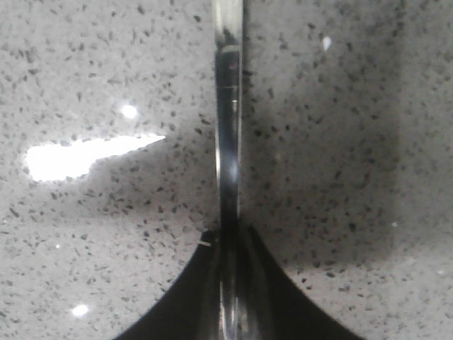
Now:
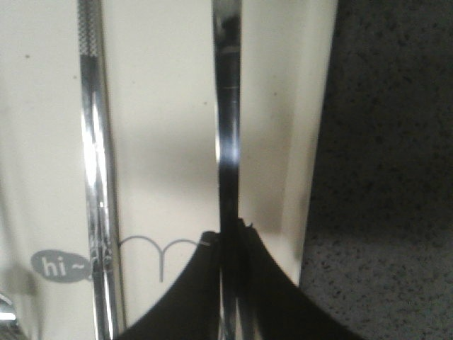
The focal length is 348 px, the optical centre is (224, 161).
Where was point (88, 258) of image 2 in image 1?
out of view
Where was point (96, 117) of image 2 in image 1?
out of view
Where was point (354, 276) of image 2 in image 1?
out of view
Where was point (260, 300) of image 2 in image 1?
on the gripper
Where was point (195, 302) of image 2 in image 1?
on the gripper
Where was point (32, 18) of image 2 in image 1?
out of view
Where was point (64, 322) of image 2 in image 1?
out of view
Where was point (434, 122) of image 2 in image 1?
out of view
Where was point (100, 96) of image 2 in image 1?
out of view
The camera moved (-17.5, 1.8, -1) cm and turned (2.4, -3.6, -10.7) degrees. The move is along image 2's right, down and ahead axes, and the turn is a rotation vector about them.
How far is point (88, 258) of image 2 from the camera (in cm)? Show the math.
Same point in image 1: out of view, so can't triangulate
Depth by eye ≈ 17.0 cm
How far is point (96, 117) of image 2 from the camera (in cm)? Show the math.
Same point in image 1: out of view, so can't triangulate
Depth by eye ≈ 15.1 cm
